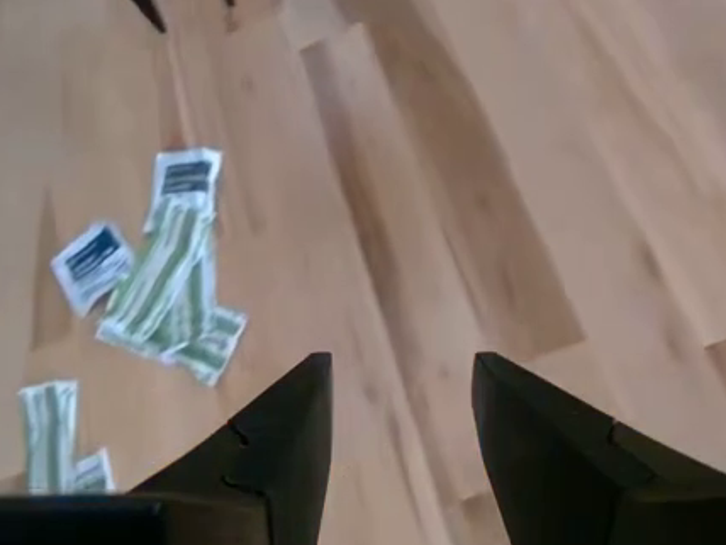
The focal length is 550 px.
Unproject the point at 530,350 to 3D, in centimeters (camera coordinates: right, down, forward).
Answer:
(7.8, 3.7, 26.0)

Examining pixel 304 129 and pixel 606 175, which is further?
pixel 304 129

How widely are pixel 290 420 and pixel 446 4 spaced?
323 millimetres

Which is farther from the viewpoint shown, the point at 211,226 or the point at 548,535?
the point at 211,226

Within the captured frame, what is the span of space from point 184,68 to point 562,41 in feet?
0.792

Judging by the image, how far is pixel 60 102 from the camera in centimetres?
39.4

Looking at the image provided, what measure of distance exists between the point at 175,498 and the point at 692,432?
25.4 centimetres

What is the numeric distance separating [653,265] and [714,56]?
117mm

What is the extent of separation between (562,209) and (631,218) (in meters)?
0.032

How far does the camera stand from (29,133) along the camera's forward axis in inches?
15.48

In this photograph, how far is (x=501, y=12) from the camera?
0.324 metres

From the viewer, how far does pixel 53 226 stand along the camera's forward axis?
360 mm

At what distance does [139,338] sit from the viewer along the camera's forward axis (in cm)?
31.4

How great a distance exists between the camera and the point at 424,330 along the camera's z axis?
0.276m

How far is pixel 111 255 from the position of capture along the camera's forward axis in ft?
1.112

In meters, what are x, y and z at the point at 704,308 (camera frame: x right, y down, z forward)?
(0.152, 0.016, 0.247)

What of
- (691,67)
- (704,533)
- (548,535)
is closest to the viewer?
(704,533)

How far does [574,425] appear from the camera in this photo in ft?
0.241

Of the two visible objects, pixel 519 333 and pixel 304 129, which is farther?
pixel 304 129

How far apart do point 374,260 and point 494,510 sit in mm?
133

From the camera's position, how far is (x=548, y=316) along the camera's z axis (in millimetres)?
263

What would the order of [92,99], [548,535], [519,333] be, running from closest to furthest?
1. [548,535]
2. [519,333]
3. [92,99]

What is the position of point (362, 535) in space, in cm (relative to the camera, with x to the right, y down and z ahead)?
(-0.1, 12.2, 25.3)
